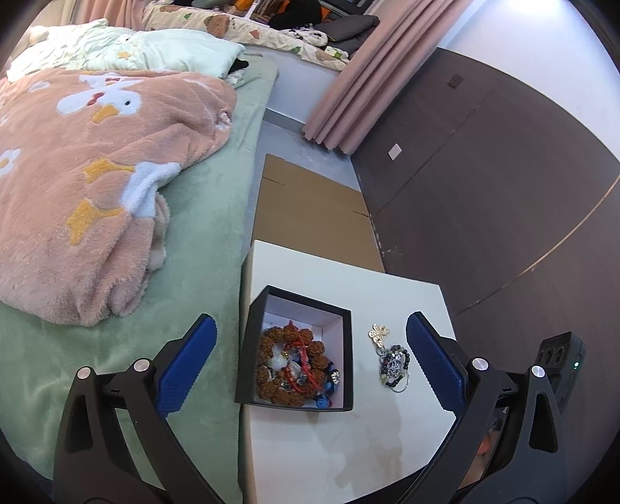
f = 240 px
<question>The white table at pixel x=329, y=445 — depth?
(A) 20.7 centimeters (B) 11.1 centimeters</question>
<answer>(A) 20.7 centimeters</answer>
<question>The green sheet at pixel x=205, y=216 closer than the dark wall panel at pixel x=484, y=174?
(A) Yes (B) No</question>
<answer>(A) Yes</answer>
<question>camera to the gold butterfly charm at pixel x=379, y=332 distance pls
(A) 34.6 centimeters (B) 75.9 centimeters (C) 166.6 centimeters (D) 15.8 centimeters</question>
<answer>(A) 34.6 centimeters</answer>
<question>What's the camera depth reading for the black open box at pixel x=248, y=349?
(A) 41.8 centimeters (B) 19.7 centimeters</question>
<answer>(B) 19.7 centimeters</answer>
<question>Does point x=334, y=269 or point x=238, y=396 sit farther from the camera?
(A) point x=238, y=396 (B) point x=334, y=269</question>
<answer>(B) point x=334, y=269</answer>
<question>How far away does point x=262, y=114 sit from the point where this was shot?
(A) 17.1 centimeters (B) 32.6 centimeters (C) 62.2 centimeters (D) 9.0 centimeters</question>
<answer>(C) 62.2 centimeters</answer>
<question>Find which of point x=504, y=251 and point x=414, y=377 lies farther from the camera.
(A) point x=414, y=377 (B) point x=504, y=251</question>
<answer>(B) point x=504, y=251</answer>
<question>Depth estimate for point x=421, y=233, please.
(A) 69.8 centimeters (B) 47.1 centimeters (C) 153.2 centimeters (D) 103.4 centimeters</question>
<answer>(D) 103.4 centimeters</answer>
